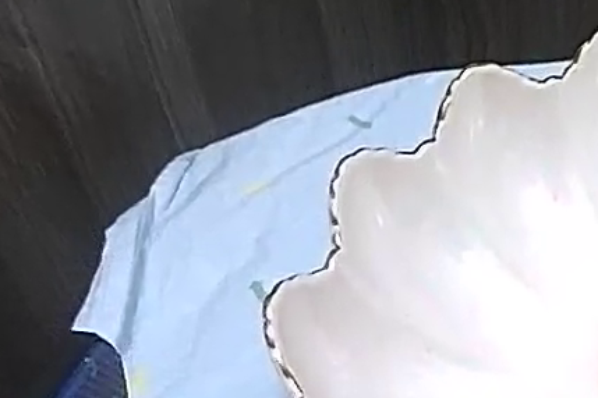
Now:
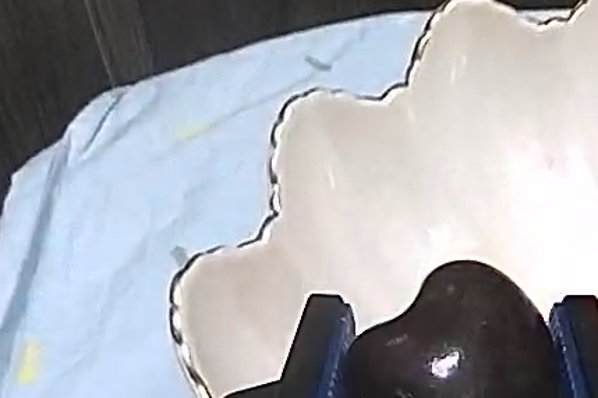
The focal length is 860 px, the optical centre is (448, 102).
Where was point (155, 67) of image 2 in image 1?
[217, 127]
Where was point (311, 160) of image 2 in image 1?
[362, 205]
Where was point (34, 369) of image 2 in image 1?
[140, 383]
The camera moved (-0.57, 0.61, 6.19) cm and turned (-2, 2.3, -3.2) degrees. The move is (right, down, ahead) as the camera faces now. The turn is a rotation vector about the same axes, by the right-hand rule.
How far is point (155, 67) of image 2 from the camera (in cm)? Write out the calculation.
Match in image 1: (217, 127)
Lens distortion: too large to triangulate
Estimated depth ≈ 43.3 cm
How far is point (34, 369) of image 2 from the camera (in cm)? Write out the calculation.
Match in image 1: (140, 383)
Lens distortion: too large to triangulate
Estimated depth ≈ 23.5 cm
